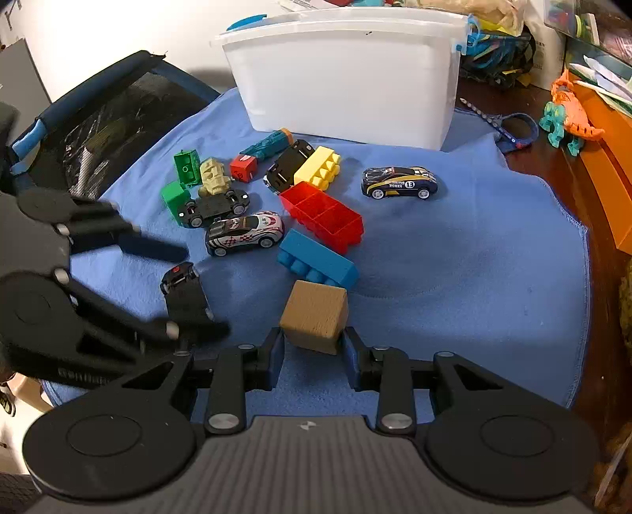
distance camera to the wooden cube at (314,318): 0.135 m.
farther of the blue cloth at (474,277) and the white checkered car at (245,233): The white checkered car.
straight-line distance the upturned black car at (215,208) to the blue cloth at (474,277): 0.216 m.
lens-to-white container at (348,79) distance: 0.238 m.
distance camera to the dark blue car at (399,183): 0.226 m.
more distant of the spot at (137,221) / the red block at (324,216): The spot at (137,221).
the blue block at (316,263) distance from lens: 0.180 m.
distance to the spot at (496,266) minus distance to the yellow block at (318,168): -0.061 m.
